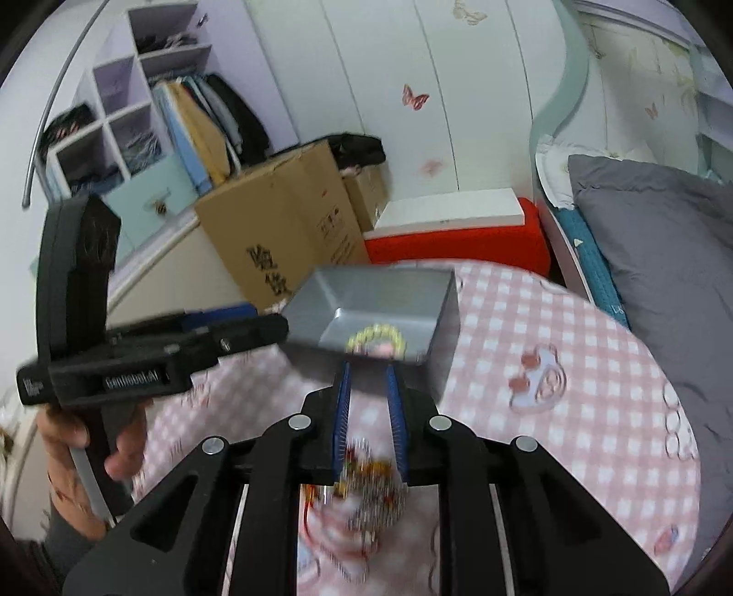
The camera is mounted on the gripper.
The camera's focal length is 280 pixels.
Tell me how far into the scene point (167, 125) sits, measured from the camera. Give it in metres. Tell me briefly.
From the lens, point (167, 125) is about 0.778 metres away.

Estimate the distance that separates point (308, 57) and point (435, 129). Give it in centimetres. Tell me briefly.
The actual distance between point (308, 57) and point (435, 129) is close to 70.2 centimetres.

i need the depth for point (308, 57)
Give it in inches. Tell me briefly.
Point (308, 57) lies at roughly 37.5 inches from the camera.

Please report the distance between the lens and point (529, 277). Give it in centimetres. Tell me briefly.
The depth of point (529, 277) is 27.4 centimetres.

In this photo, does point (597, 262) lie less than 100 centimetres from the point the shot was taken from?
Yes.

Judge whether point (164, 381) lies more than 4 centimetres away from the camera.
Yes.

